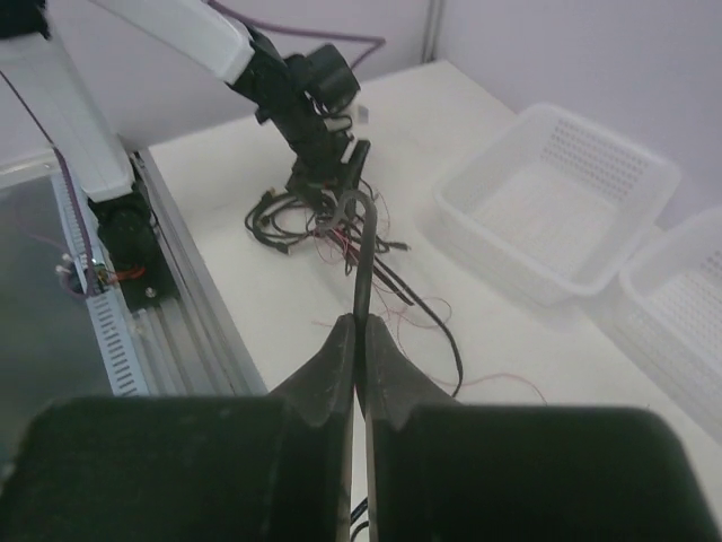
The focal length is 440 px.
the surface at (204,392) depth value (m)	0.549
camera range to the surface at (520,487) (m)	0.030
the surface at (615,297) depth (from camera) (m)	0.598
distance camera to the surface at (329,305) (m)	0.633
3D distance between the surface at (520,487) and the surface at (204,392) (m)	0.574
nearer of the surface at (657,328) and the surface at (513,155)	surface at (657,328)
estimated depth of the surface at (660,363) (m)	0.580
